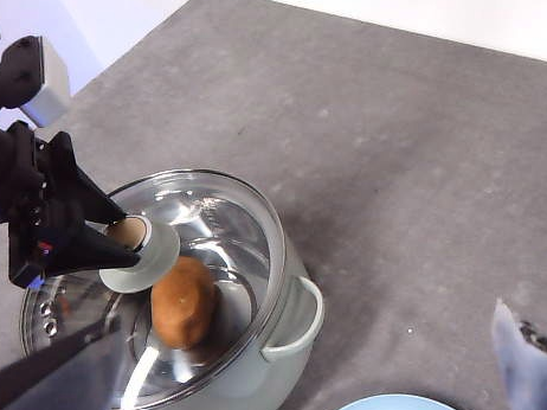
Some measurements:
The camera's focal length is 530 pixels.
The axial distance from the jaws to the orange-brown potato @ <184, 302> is 0.306 metres.
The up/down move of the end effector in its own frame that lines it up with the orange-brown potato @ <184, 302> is 0.165 metres down.
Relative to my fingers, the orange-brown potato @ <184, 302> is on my left.
